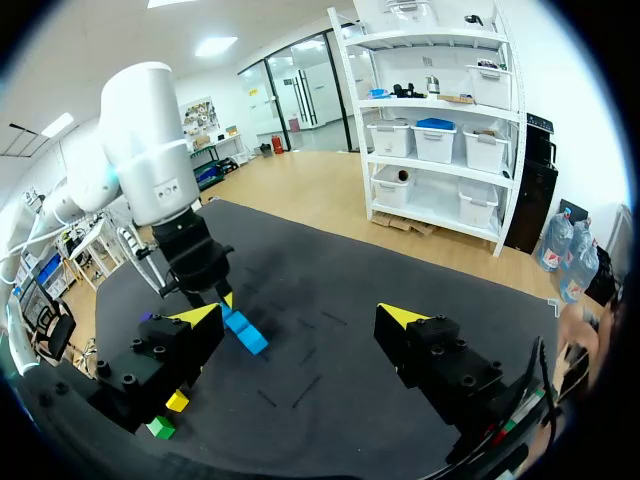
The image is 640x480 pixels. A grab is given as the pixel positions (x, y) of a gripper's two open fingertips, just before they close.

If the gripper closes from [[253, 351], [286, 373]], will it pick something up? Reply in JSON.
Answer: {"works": false, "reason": "finger_hits_object"}

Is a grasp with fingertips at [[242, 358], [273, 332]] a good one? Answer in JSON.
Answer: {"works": true}

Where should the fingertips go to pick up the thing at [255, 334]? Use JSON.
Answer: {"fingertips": [[243, 352], [268, 332]]}

